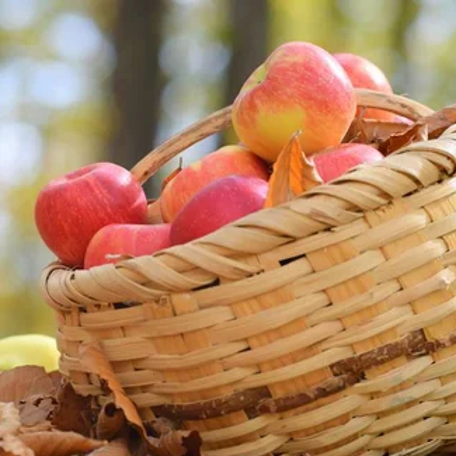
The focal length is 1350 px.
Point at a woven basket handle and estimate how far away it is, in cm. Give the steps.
Position in the image: (226, 122)
Edge pixels: (131, 170), (420, 103)
Span in the image = √((420 - 131)² + (170 - 103)²) = 297 px
True span ≈ 22.0 cm
Depth = focal length · true span / span in the image = 1350 · 22.0 / 297 = 100.0 cm
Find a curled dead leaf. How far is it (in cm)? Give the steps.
Position in the image: (291, 174)
Edge pixels: (277, 205), (299, 133)
Span in the image = √((299 - 277)² + (205 - 133)²) = 75 px
True span ≈ 4.6 cm
Depth = focal length · true span / span in the image = 1350 · 4.6 / 75 = 82.8 cm
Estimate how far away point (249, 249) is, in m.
0.80
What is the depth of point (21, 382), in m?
0.95
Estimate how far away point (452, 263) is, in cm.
82.9
